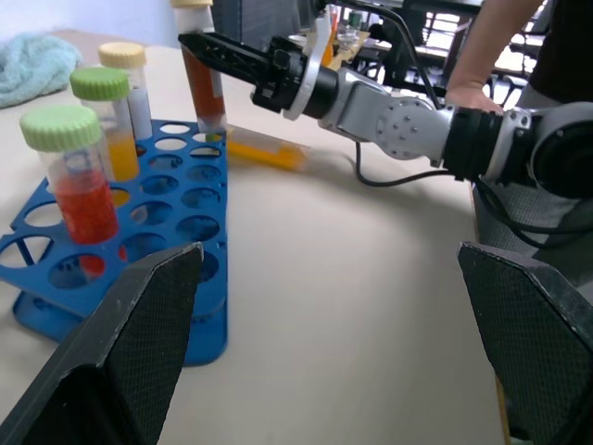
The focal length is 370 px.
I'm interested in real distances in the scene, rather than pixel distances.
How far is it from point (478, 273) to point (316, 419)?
0.138 m

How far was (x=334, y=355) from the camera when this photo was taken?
0.727ft

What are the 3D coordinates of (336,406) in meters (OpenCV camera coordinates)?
(0.023, 0.098, 0.197)

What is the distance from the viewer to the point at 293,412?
0.630 ft

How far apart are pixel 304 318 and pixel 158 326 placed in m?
0.176

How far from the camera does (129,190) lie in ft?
0.867

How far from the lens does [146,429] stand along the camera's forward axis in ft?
0.218

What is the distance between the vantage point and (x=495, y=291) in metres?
0.083

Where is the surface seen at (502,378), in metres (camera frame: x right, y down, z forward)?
(0.047, 0.035, 0.082)

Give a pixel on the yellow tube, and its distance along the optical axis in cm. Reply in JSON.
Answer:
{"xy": [265, 148], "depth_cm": 38.6}

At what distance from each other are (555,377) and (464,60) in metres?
0.728

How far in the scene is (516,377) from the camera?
77 mm

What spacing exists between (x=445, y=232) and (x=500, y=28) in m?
0.489

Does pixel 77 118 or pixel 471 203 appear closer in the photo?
pixel 77 118

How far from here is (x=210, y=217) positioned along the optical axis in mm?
248

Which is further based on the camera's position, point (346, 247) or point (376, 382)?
point (346, 247)

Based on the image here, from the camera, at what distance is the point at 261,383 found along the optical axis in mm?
203

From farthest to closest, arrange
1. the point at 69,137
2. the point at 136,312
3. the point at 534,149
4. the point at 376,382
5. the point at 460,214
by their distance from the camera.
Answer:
the point at 460,214
the point at 534,149
the point at 376,382
the point at 69,137
the point at 136,312
